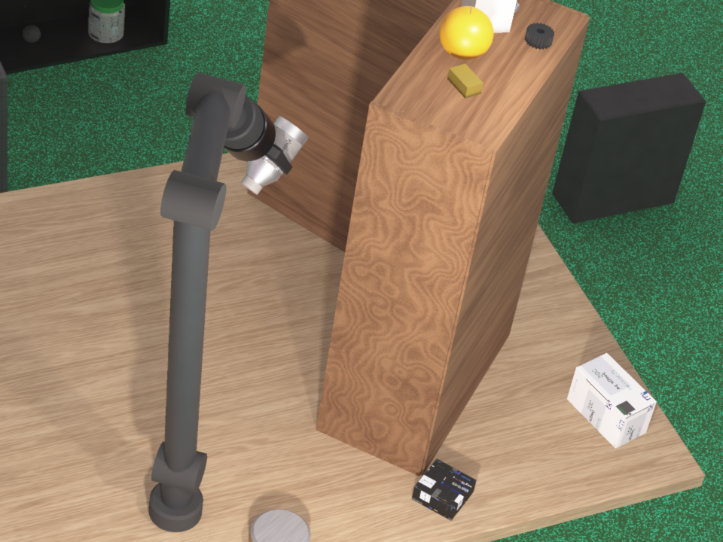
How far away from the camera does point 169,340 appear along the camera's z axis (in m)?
2.523

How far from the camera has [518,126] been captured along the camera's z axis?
2.558m

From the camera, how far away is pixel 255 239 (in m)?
3.246

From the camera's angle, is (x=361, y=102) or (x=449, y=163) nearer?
(x=449, y=163)

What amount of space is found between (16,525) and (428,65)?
86.3 centimetres

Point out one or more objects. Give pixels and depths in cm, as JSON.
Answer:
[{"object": "gear", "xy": [539, 35], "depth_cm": 265.1}, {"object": "block", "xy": [465, 80], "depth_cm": 255.9}]

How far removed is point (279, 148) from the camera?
8.850 ft

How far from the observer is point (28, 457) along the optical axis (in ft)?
9.382

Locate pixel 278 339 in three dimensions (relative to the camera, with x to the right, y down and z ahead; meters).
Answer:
(-0.130, 0.107, 3.089)

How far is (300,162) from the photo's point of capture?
3196 mm

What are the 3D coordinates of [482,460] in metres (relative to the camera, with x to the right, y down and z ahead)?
(0.181, 0.283, 2.963)

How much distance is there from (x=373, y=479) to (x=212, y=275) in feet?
1.560

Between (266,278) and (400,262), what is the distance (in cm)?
54.9

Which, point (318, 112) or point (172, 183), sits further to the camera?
point (318, 112)

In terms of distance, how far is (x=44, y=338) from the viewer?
3030 millimetres

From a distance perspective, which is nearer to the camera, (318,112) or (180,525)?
(180,525)

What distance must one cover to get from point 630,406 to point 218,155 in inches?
34.85

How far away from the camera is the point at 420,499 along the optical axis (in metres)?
2.881
